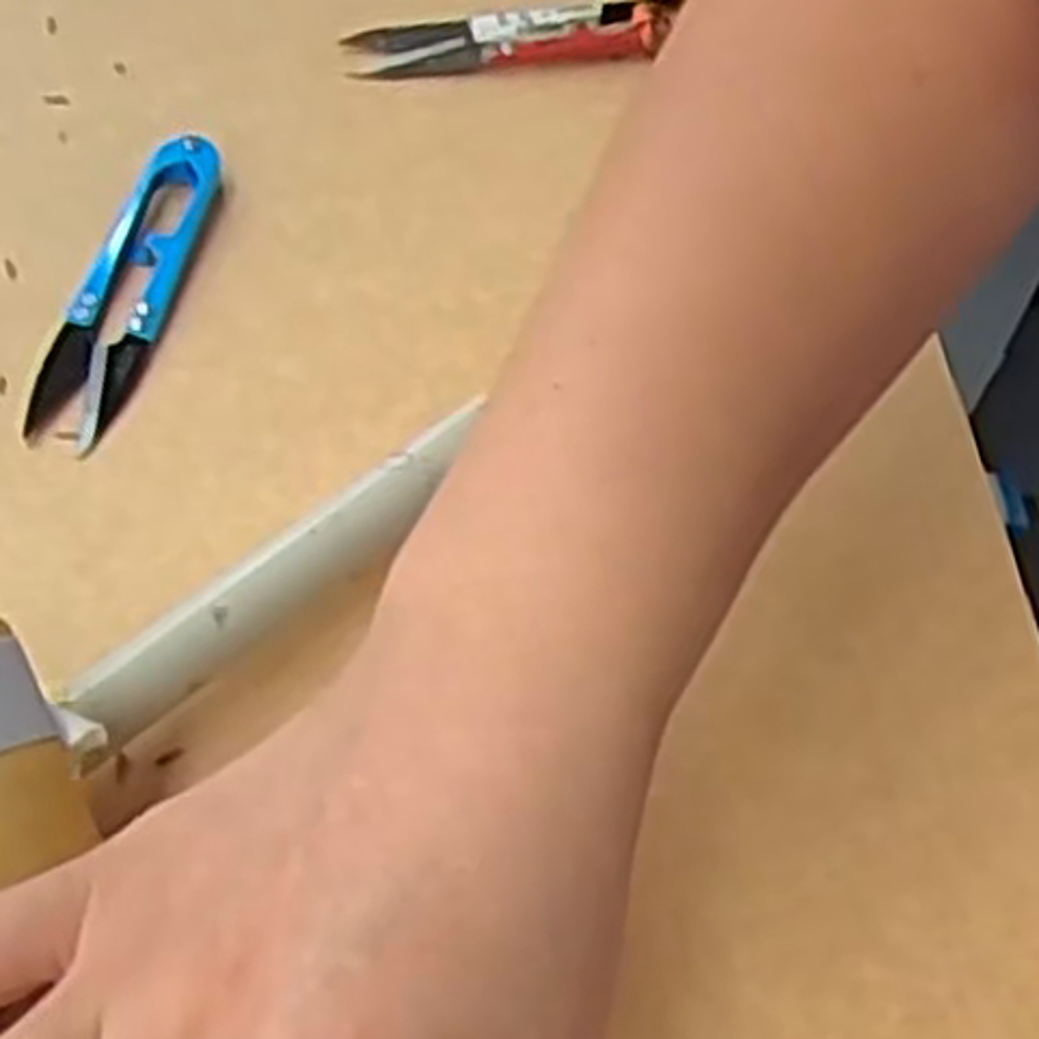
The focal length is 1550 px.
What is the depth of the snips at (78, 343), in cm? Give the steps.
Edges: (187, 133), (33, 441)
Actual size: about 8.3 cm
Size in the image = sqrt((187 - 33)^2 + (441 - 133)^2) = 344 px
Depth = focal length * actual size / size in the image = 1550 * 8.3 / 344 = 37.4 cm
